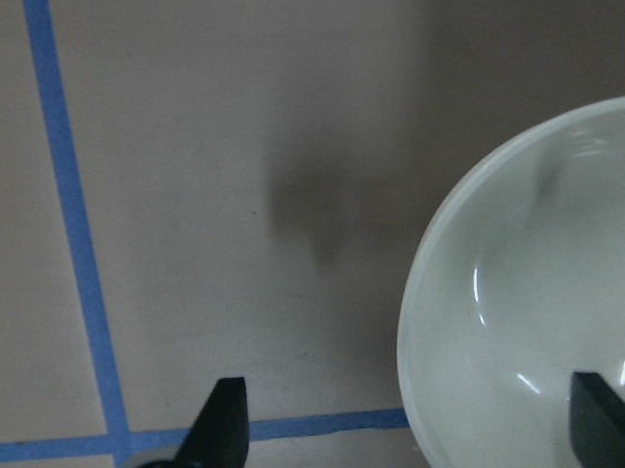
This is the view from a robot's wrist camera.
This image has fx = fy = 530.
the bowl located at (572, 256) sideways distance from gripper: Right by 76 mm.
jaw tips to the bowl forward along the gripper's pointing direction: 69 mm.
Wrist-cam up/down from the tool axis toward the bowl: Up.
